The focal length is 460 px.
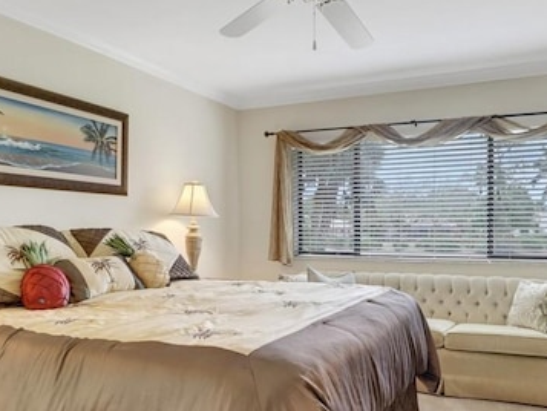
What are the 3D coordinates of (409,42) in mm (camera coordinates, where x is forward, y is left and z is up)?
(3514, -1046, 1231)

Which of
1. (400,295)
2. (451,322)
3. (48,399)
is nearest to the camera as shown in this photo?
(48,399)

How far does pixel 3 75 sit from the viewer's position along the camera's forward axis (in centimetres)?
329

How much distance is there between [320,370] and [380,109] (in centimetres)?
347

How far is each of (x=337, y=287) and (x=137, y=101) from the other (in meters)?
2.42

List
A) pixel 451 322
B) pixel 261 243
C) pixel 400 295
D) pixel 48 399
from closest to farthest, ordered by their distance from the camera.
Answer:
pixel 48 399 < pixel 400 295 < pixel 451 322 < pixel 261 243

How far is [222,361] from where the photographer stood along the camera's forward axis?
55.8 inches

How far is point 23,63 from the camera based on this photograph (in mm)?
3402

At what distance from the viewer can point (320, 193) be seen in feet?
15.9

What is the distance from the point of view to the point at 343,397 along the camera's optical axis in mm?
1539

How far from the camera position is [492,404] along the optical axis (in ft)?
9.80

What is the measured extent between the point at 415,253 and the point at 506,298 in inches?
38.1

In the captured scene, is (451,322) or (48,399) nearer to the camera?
(48,399)

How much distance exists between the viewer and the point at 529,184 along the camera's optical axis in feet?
12.4

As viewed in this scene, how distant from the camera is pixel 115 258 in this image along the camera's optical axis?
10.2 ft

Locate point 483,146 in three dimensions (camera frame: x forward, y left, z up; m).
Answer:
(3.99, -1.89, 0.53)

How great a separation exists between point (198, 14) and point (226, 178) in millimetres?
2103

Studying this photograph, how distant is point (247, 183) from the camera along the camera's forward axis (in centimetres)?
526

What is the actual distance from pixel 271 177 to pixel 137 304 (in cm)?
285

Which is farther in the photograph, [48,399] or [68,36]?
[68,36]

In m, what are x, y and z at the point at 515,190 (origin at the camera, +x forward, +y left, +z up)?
(3.82, -2.13, 0.13)

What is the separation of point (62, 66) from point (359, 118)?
2507 millimetres

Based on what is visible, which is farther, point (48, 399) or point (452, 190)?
point (452, 190)
